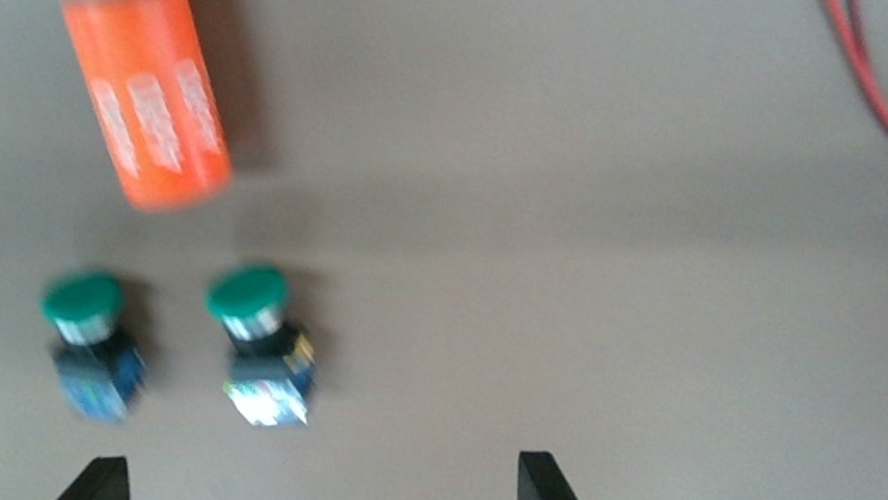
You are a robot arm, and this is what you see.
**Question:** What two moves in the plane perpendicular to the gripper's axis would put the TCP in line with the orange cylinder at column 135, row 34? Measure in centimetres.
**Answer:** Left by 7.5cm / up by 12.3cm.

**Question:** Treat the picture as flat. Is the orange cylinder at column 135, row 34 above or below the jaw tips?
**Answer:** Above.

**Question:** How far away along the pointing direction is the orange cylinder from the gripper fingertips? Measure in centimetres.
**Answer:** Roughly 8.7cm.

